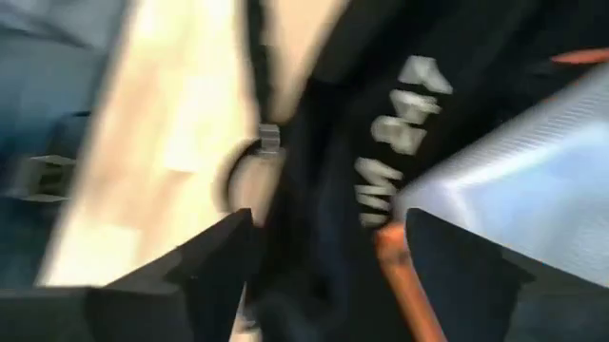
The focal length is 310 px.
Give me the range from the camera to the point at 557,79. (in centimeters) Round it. 23 cm
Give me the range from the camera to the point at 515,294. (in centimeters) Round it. 6 cm
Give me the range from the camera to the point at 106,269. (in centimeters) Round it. 33 cm
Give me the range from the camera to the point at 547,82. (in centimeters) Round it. 23 cm
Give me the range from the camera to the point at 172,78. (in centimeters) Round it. 36 cm
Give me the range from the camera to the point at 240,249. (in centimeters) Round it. 9 cm
